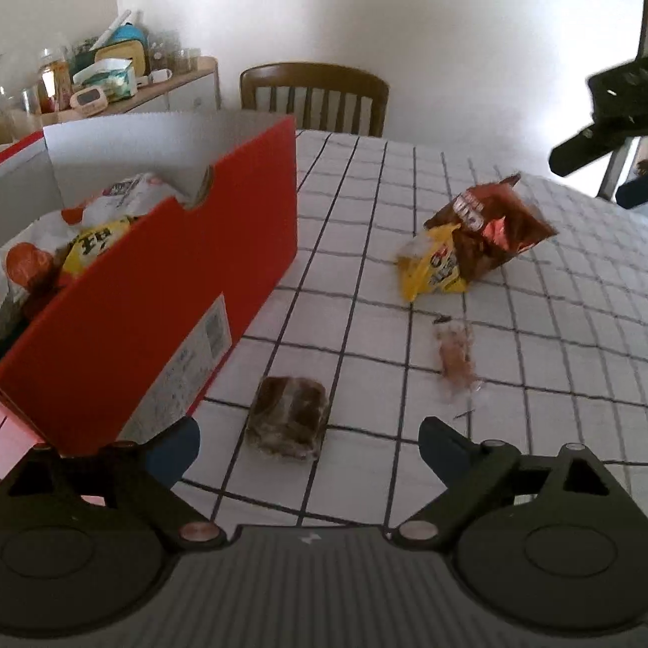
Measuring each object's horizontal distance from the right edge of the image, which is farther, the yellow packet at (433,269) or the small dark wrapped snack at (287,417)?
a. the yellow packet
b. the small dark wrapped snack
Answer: b. the small dark wrapped snack
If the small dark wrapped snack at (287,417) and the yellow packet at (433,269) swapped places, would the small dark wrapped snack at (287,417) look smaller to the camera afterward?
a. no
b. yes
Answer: b. yes
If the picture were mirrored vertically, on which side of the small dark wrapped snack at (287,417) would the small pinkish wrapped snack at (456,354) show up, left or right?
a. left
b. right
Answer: b. right
